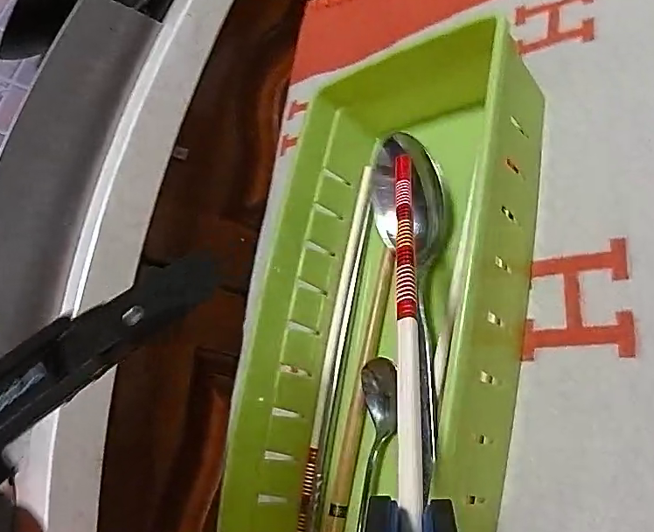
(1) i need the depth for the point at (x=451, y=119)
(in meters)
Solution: Roughly 0.259 m from the viewpoint.
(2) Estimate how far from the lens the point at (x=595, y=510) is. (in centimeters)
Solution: I'd say 14.4 cm.
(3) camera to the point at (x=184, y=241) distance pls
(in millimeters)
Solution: I'd say 421 mm.
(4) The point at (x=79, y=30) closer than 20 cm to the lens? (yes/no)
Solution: No
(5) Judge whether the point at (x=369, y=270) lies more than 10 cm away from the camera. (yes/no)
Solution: Yes
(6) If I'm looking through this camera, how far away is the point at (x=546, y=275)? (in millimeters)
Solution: 192 mm.
